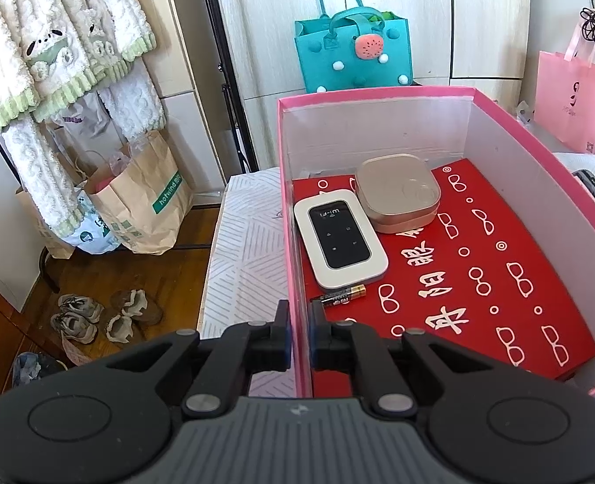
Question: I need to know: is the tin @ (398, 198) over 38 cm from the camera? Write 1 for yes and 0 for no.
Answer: 0

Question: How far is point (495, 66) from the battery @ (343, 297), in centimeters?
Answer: About 114.6 cm.

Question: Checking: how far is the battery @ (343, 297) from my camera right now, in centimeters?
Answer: Roughly 24.0 cm.

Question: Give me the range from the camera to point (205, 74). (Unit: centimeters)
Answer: Close to 103.5 cm.

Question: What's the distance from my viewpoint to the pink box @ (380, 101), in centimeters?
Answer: I'd estimate 28.3 cm.

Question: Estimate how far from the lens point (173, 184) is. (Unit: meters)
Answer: About 1.035 m.

